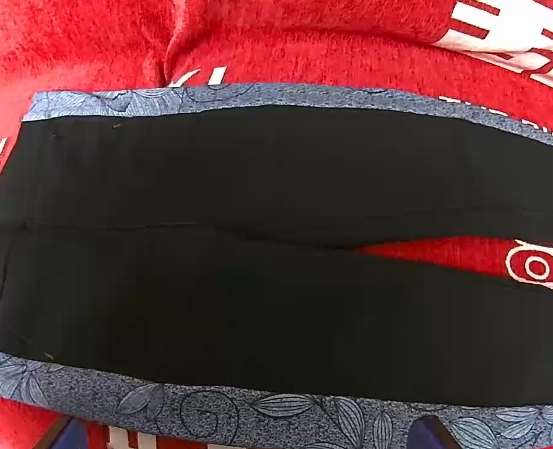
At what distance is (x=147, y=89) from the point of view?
424 mm

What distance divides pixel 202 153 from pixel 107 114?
0.462 feet

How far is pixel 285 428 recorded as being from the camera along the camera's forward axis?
27.9 cm

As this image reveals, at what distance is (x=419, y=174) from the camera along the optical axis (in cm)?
36.0

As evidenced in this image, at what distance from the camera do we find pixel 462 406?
0.913 feet

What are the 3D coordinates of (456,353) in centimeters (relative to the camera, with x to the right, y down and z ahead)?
(15.9, 10.4, 29.4)

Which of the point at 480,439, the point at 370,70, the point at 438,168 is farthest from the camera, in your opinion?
the point at 370,70

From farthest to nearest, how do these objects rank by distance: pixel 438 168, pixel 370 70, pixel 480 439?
1. pixel 370 70
2. pixel 438 168
3. pixel 480 439

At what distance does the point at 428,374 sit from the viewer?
0.29 m

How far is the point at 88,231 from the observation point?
334 mm

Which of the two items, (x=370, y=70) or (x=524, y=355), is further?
(x=370, y=70)

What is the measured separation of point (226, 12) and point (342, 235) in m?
0.30

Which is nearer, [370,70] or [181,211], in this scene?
[181,211]

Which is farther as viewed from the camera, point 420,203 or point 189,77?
point 189,77

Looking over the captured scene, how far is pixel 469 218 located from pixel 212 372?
282 millimetres

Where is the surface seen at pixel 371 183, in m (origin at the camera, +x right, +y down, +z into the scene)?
(0.089, -0.041, 0.356)

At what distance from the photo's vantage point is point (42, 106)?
1.322 ft

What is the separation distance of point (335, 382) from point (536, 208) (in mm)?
293

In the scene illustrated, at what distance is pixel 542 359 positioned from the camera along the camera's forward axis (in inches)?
11.48

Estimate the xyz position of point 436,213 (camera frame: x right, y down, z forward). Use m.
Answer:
(0.153, -0.017, 0.345)

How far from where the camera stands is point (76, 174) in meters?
0.36

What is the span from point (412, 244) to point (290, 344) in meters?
0.14

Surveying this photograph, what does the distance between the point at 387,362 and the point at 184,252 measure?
197 millimetres
